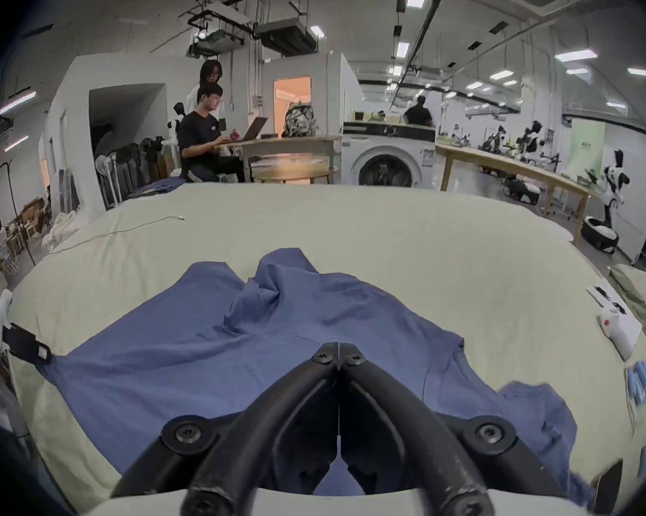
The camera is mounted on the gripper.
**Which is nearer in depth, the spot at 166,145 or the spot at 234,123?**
the spot at 166,145

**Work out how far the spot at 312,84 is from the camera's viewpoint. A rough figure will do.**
about 4755 mm

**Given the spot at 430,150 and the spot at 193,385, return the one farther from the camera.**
the spot at 430,150

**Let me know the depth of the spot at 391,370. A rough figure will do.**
about 212 mm

